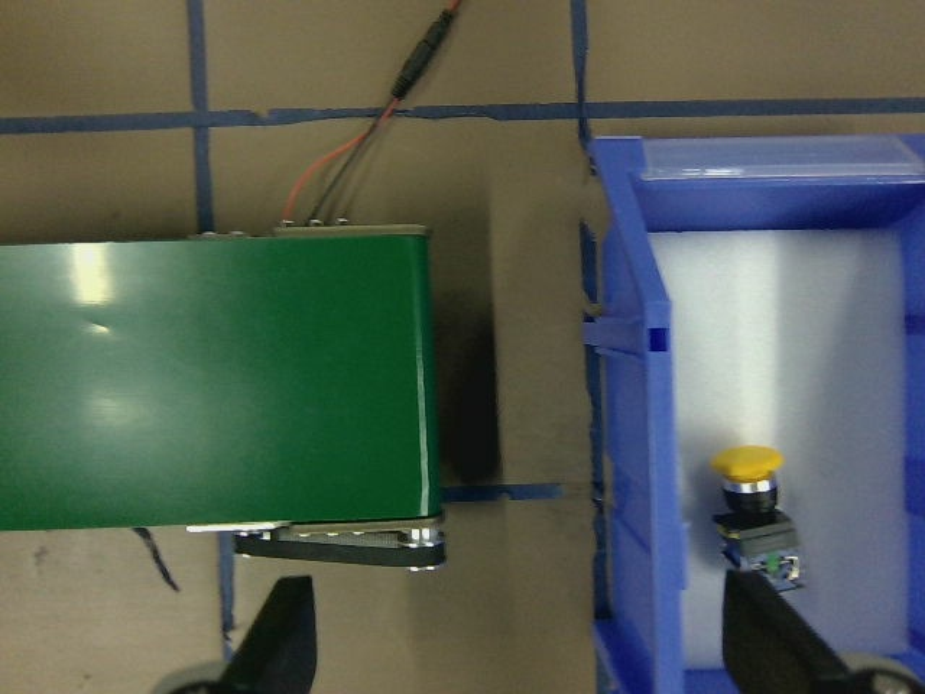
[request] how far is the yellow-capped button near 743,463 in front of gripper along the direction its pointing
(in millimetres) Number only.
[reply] 221
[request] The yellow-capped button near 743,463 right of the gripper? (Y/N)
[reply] Y
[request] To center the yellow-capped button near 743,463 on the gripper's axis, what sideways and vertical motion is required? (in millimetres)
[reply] right by 146 / down by 33
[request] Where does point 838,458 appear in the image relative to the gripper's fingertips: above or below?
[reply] above
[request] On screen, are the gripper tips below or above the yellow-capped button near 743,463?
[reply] below
